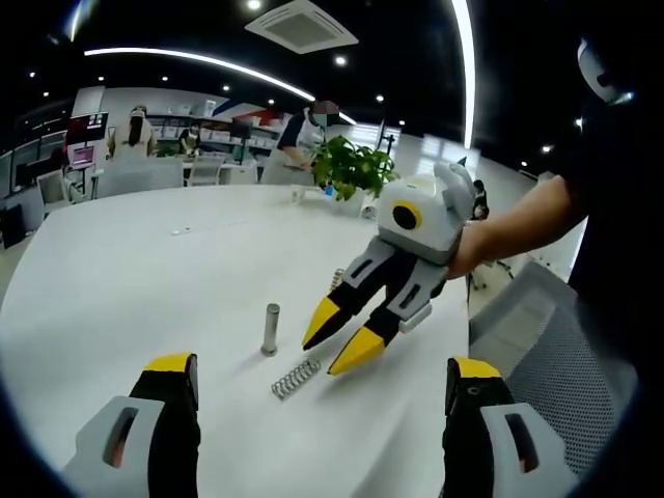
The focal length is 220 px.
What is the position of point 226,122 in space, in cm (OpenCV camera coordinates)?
(-234.2, -311.2, 401.4)

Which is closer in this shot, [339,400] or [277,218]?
[339,400]

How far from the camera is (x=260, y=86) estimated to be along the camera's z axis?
3.970 meters

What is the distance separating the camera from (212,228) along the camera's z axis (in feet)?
1.538

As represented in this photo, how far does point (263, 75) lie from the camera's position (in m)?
2.982

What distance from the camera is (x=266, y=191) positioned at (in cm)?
110.6

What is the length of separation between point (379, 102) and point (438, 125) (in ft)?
4.542

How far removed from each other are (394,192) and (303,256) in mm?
293

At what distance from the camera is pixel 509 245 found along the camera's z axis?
20.4 centimetres

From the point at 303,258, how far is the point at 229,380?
29.2 cm

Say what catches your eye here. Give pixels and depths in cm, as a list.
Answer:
- pin (271, 328): 18.6 cm
- spring (296, 377): 17.6 cm

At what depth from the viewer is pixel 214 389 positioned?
0.472ft

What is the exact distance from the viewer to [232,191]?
948mm

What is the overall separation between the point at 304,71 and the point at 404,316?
4.747m

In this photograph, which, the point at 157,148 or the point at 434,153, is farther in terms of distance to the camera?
the point at 434,153

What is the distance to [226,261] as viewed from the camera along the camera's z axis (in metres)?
0.348

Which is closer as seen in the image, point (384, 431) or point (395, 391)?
point (384, 431)

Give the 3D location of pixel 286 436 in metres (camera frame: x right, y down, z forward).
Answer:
(-0.031, 0.137, 0.124)
